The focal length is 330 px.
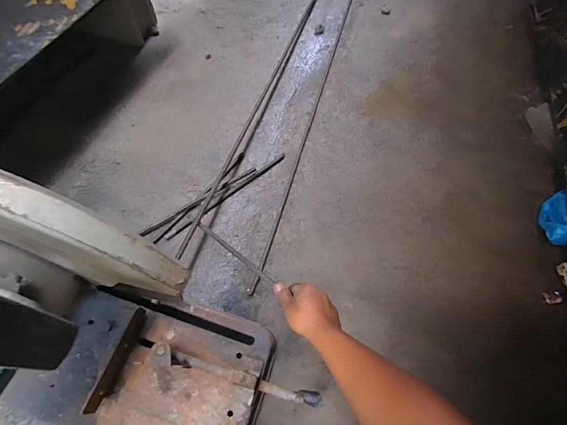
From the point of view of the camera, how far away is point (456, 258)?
775 millimetres

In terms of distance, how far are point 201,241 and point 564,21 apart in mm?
1288

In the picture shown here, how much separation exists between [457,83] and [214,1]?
89.0 centimetres

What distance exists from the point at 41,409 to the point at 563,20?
166.0 centimetres

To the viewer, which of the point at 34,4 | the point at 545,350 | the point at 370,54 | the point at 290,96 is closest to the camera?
the point at 545,350

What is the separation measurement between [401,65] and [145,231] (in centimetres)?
90.0

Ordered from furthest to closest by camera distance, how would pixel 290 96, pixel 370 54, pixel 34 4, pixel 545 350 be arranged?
pixel 370 54 > pixel 290 96 > pixel 34 4 > pixel 545 350

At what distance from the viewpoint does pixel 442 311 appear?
72.8 cm

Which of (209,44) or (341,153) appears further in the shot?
(209,44)

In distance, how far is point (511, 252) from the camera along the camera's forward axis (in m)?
0.791

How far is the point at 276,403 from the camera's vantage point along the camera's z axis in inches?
24.06

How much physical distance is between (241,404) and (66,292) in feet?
1.128

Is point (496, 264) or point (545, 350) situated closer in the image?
point (545, 350)

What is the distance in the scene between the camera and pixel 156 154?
862 mm

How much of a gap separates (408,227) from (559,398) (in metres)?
0.402

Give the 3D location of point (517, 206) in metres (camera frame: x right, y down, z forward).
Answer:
(0.569, -0.015, 0.827)

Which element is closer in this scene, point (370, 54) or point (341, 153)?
point (341, 153)

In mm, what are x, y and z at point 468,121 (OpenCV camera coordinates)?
(568, -280, 1049)

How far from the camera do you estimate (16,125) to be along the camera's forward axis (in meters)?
0.785

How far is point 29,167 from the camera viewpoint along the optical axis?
0.816 metres

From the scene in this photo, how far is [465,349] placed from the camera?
0.686 metres

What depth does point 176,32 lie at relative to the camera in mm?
1090

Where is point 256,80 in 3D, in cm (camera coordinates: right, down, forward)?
(-8.1, -39.8, 100.9)
